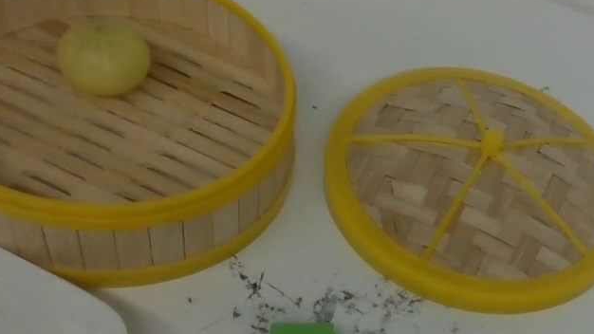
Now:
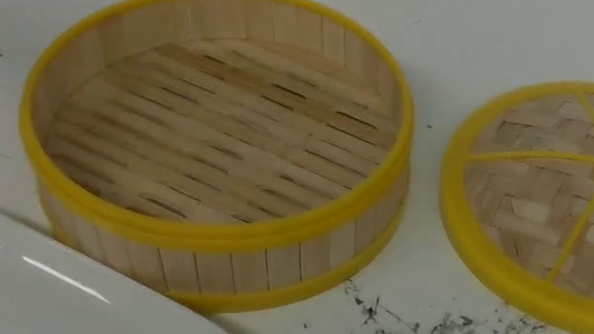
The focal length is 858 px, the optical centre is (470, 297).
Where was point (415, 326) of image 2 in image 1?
[298, 300]
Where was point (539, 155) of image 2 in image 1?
[418, 138]
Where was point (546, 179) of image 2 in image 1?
[424, 162]
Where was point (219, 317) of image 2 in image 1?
[103, 292]
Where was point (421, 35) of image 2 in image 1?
[308, 17]
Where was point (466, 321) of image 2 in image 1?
[347, 295]
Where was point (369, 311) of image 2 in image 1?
[253, 286]
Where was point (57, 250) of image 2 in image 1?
out of view
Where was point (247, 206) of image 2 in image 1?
[131, 184]
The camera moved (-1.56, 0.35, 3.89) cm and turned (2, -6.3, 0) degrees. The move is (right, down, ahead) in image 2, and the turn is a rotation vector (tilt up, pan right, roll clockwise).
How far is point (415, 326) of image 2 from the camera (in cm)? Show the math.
Match in image 1: (298, 300)
Lens distortion: small
Corrected for the turn = (298, 300) rotated by (-2, 6.3, 0) degrees = (394, 330)
Shift in x = 394 - 415 = -21 px
Pixels from centre = 394 - 470 = -76 px
Depth = (focal length * move right - pixels from centre * move ahead) / shift = (858 * (-1.56) - (-76) * 3.89) / (-21) = (-1338.48 - (-295.64)) / (-21) = -1042.84 / (-21) = 49.7 cm
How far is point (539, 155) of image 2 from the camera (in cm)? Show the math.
Match in image 1: (418, 138)
Lens distortion: small
Corrected for the turn = (418, 138) rotated by (-2, 6.3, 0) degrees = (512, 169)
Shift in x = 512 - 539 = -27 px
Pixels from centre = 512 - 470 = 42 px
Depth = (focal length * move right - pixels from centre * move ahead) / shift = (858 * (-1.56) - 42 * 3.89) / (-27) = (-1338.48 - 163.38) / (-27) = -1501.86 / (-27) = 55.6 cm
